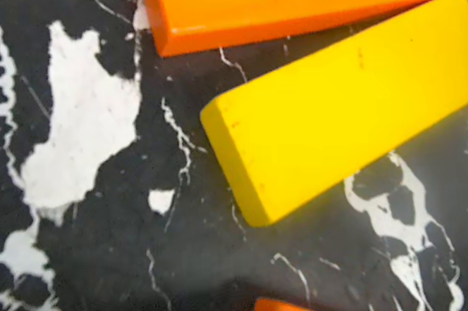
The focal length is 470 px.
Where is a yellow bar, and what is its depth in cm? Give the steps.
Location: (352, 106)
Edges: (326, 48), (380, 157)
Apparent span = √((380 - 326)² + (157 - 48)²) = 122 px
Physical span ≈ 2.9 cm
Depth = focal length × physical span / apparent span = 470 × 2.9 / 122 = 11.2 cm
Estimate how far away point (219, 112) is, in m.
0.108
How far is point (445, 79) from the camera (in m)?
0.134
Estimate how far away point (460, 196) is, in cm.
14.3
